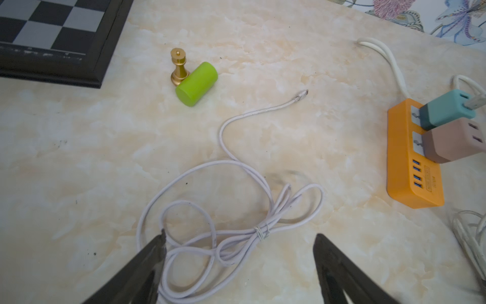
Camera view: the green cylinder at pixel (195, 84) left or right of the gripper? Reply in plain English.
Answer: To grasp the green cylinder at pixel (195, 84), the jaws have to slide left.
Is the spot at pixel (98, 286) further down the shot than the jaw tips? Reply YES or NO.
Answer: YES.
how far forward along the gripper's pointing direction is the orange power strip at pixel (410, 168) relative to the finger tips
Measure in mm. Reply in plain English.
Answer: Along where the gripper points, the separation between its tips and the orange power strip at pixel (410, 168) is 125 millimetres.
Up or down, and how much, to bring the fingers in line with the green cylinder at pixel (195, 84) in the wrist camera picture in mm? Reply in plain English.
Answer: To line the gripper up with the green cylinder at pixel (195, 84) in its own frame, it must move 58 millimetres up.
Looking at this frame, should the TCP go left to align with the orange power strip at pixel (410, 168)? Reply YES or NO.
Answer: NO
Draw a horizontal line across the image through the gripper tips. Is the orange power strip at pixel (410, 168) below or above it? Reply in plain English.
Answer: The orange power strip at pixel (410, 168) appears above the gripper tips in the image.
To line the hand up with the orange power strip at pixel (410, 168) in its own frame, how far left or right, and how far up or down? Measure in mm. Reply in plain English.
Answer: The in-plane displacement from the gripper axis to the orange power strip at pixel (410, 168) amounts to 223 millimetres right and 34 millimetres down.
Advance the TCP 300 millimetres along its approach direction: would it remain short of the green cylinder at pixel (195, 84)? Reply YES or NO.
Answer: NO
